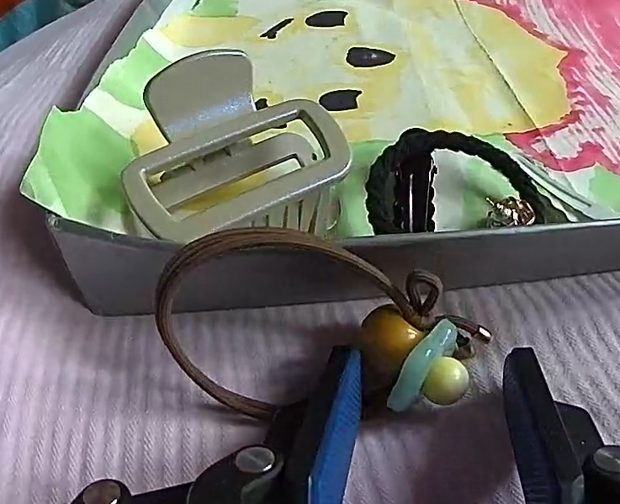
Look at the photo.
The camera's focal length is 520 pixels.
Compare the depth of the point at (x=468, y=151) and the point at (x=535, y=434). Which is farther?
The point at (x=468, y=151)
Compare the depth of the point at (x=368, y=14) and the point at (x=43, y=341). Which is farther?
The point at (x=368, y=14)
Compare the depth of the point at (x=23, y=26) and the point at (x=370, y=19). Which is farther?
The point at (x=23, y=26)
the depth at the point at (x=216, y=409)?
12 cm
